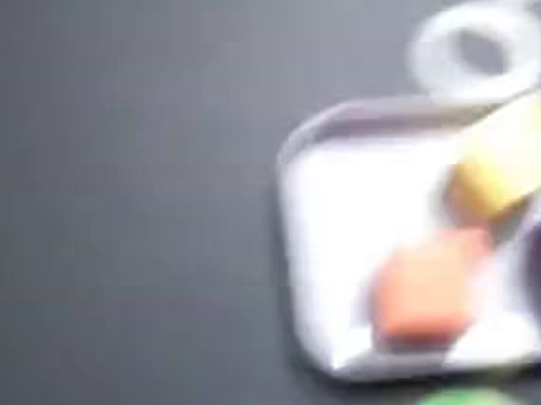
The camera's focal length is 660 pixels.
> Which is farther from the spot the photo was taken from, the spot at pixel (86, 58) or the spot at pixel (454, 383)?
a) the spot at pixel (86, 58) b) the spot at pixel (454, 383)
a
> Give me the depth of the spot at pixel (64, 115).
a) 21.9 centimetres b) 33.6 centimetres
a
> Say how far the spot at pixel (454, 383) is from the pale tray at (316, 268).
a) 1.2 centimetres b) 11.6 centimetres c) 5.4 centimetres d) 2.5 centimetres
c
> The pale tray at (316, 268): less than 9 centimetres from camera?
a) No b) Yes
a
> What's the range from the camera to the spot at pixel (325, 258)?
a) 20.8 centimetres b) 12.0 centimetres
a
